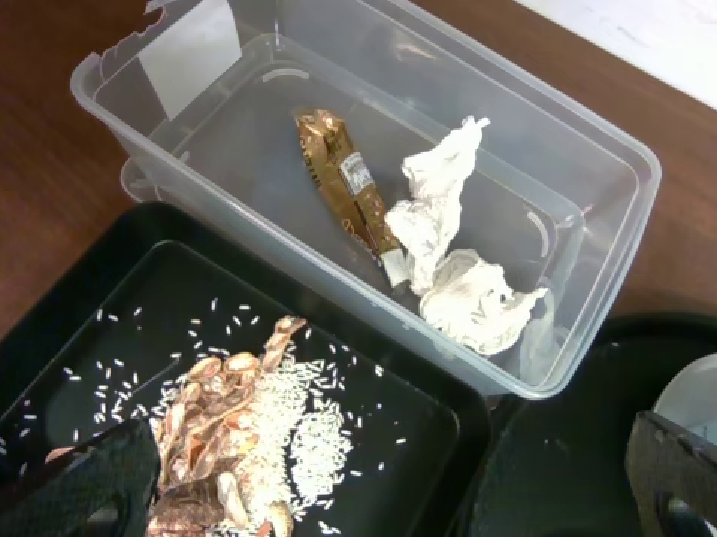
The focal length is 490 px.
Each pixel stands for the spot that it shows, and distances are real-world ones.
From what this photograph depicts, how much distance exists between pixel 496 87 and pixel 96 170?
30.0 centimetres

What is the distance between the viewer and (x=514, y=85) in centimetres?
32.4

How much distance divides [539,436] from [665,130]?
0.324m

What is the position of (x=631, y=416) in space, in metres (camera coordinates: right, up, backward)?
(0.198, -0.108, -0.335)

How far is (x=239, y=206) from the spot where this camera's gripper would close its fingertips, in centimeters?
19.0

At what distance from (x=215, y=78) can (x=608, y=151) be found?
292 millimetres

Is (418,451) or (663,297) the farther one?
(663,297)

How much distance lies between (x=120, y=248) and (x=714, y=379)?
0.426m

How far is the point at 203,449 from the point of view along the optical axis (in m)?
0.297

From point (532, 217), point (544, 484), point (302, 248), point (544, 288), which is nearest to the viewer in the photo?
point (302, 248)

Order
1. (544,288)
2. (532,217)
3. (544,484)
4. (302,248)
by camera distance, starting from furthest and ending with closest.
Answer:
(532,217) > (544,288) > (544,484) > (302,248)

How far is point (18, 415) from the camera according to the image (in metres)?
0.307

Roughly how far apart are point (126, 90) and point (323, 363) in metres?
0.211

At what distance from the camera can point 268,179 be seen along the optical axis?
0.379 meters

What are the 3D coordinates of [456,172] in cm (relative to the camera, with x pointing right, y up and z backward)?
(7.3, 7.1, -35.4)

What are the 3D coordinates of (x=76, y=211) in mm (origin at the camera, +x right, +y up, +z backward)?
(-201, 41, -363)

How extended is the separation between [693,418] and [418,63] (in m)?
0.327

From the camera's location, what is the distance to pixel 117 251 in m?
0.329

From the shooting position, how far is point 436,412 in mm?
326

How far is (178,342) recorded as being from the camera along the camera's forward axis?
32.9 centimetres

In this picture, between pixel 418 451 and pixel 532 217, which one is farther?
pixel 532 217

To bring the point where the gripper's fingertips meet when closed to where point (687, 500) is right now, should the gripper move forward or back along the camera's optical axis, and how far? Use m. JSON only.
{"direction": "back", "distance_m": 0.022}

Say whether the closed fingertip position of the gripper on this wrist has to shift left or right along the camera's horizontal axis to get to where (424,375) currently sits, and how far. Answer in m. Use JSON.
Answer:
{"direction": "right", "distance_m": 0.038}

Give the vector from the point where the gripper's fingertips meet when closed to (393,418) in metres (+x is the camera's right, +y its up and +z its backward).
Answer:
(0.017, -0.066, -0.228)

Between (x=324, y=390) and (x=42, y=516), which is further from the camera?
(x=324, y=390)

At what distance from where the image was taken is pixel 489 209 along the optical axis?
0.386m

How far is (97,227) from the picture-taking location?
360 mm
